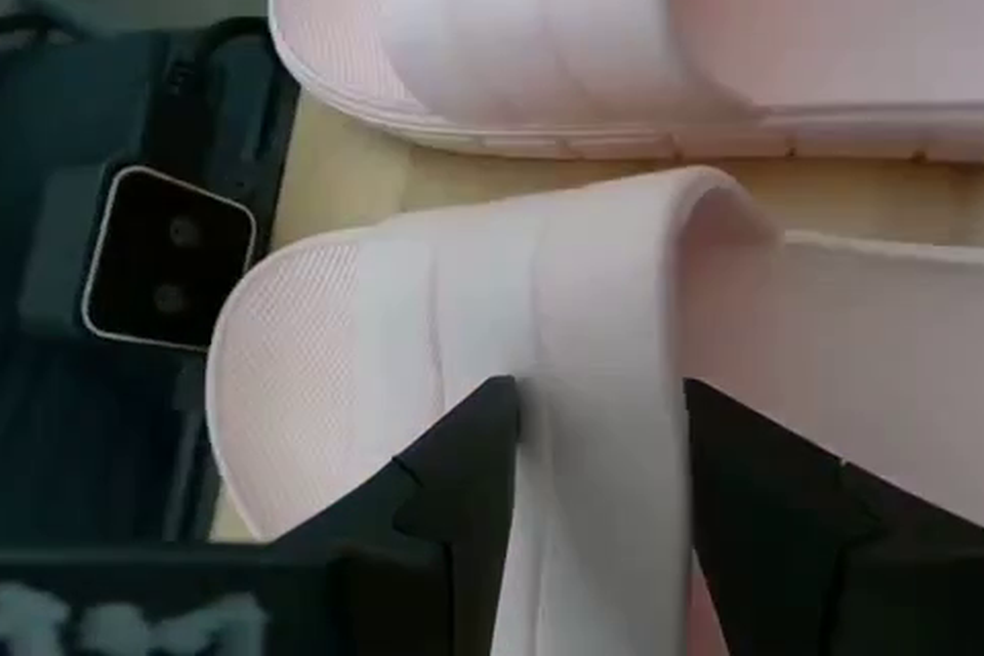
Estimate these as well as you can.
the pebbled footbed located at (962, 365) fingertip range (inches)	2.8
